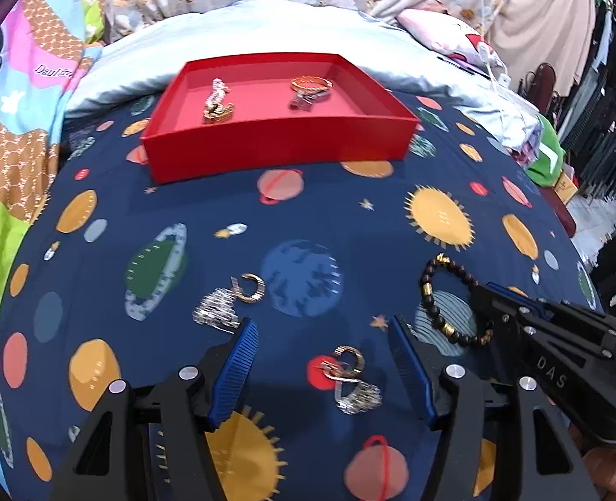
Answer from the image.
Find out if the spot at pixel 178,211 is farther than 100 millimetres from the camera Yes.
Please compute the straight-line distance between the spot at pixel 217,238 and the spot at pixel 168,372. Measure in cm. Straight line: 9.3 centimetres.
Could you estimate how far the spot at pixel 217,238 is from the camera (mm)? The depth is 173 millimetres.
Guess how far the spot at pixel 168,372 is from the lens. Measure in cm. The spot at pixel 168,372 sits about 12.1 centimetres away.
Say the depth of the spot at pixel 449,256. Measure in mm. Approximately 181 millimetres.
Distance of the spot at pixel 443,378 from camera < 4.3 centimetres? No.
